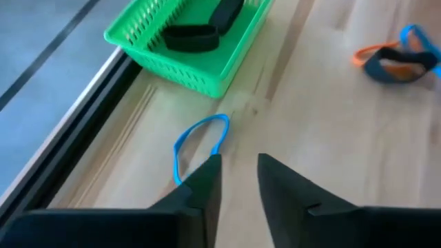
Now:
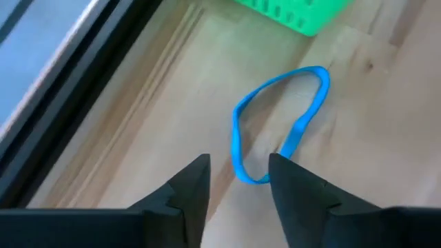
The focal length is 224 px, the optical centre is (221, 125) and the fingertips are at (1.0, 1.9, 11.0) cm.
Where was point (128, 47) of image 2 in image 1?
[111, 111]
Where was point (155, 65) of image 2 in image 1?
[127, 122]
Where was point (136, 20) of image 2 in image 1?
[116, 94]
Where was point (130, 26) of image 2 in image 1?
[112, 98]
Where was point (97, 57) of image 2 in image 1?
[91, 118]
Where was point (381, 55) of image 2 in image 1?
[261, 105]
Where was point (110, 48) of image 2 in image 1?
[99, 112]
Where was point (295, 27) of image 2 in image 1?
[208, 94]
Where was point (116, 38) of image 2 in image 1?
[103, 106]
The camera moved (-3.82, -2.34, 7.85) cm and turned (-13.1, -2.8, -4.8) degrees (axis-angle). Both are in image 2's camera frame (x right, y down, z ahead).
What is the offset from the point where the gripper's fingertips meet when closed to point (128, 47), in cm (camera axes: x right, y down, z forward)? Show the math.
In image 1: (111, 111)
Lens distortion: small
Corrected for the turn = (111, 111) rotated by (13.1, 2.8, 4.8) degrees = (123, 50)
Shift in x = 123 − 128 = -5 px, too small to triangulate
Depth by eye ≈ 13.6 cm
Right of the camera = (x − centre x) × depth ÷ focal length = (128 − 221) × 13.6 ÷ 224 = -5.6 cm
Down from the camera = (y − centre y) × depth ÷ focal length = (47 − 125) × 13.6 ÷ 224 = -4.7 cm
From the fingertips = (right, down, depth) − fingertips = (-5.6, -4.7, 13.6) − (1.0, 1.9, 11.0) = (-6.6, -6.6, 2.6) cm
If I closed now, would that point be between the fingertips? no
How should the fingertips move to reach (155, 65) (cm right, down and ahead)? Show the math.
In image 1: (127, 122)
Lens distortion: small, but there's too little parallax to triangulate reliably
Depth by eye ≈ 13.5 cm
Right of the camera = (x − centre x) × depth ÷ focal length = (155 − 221) × 13.5 ÷ 224 = -4.0 cm
Down from the camera = (y − centre y) × depth ÷ focal length = (65 − 125) × 13.5 ÷ 224 = -3.6 cm
From the fingertips = (right, down, depth) − fingertips = (-4.0, -3.6, 13.5) − (1.0, 1.9, 11.0) = (-5.0, -5.5, 2.5) cm
If I closed now, would that point be between the fingertips? no
